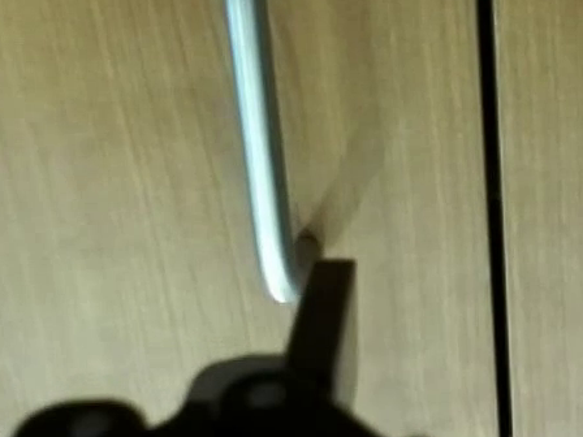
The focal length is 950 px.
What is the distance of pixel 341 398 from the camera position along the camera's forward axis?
0.433ft

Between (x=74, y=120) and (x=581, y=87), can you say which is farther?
(x=74, y=120)

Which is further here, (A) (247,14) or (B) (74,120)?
(B) (74,120)

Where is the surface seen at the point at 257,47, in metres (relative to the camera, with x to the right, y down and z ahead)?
(-0.007, -0.039, 0.220)

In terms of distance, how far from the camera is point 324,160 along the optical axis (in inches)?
10.24

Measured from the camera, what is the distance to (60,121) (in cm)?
27.6

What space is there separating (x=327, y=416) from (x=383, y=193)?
0.502 ft

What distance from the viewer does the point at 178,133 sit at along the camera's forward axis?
0.880 feet

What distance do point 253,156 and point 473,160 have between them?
6.0 cm

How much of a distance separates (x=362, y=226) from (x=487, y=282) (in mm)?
38

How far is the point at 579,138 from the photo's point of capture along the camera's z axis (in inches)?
9.49

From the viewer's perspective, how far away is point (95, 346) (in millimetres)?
300

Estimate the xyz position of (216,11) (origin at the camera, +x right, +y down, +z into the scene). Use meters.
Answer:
(-0.019, -0.054, 0.253)

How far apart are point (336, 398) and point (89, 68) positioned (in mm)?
169

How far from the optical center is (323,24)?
0.247 meters

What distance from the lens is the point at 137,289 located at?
0.290m

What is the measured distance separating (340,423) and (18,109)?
0.634ft

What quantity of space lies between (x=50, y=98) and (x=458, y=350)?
0.133m

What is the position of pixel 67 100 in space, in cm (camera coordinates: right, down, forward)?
(-6.0, -3.2, 27.3)

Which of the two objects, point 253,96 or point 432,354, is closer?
point 253,96

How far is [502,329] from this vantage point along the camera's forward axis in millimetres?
272
